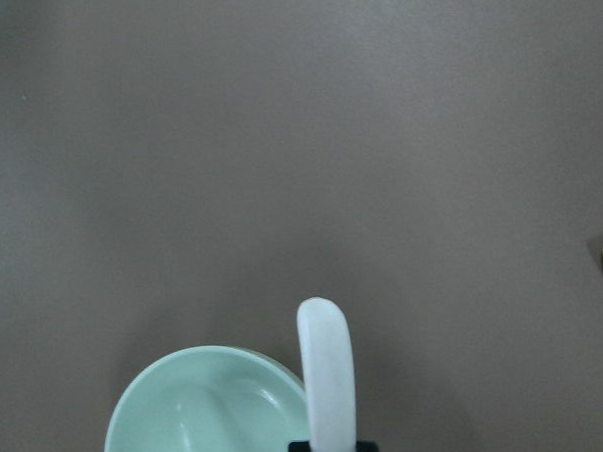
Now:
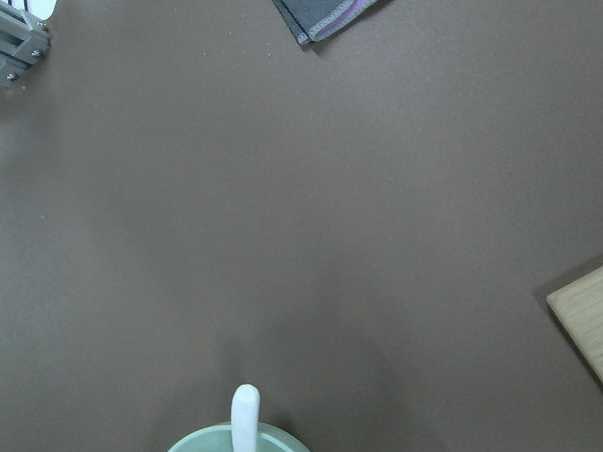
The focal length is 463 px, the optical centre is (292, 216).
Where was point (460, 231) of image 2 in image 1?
[513, 166]
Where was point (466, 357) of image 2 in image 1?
[498, 307]
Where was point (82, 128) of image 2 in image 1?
[84, 0]
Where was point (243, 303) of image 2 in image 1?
[248, 221]
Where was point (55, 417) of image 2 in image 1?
[7, 327]
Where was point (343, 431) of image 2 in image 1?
hidden
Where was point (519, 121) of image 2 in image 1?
[599, 50]
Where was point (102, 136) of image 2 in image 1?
[107, 12]
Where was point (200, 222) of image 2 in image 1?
[210, 123]
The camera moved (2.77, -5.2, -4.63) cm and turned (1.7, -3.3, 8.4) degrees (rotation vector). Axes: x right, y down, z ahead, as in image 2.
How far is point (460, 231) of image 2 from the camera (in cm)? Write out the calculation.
Same point in image 1: (513, 166)
Lens distortion: small
Without the rotation = (513, 166) rotated by (-1.7, 3.3, -8.4) degrees = (537, 144)
Shift in y = 144 - 231 = -87 px
Pixels from centre = 144 - 216 = -72 px
Depth = (focal length × move down - pixels from centre × move ahead) / shift = (463 × (-5.2) - (-72) × (-4.63)) / (-87) = (-2407.6 - 333.36) / (-87) = -2740.96 / (-87) = 31.5 cm
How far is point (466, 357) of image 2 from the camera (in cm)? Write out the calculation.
Same point in image 1: (498, 307)
Lens distortion: small
Without the rotation = (498, 307) rotated by (-1.7, 3.3, -8.4) degrees = (545, 290)
Shift in x = 545 - 466 = 79 px
Pixels from centre = 545 - 292 = 253 px
Depth = (focal length × move right - pixels from centre × move ahead) / shift = (463 × 2.77 - 253 × (-4.63)) / 79 = (1282.51 - (-1171.39)) / 79 = 2453.9 / 79 = 31.1 cm
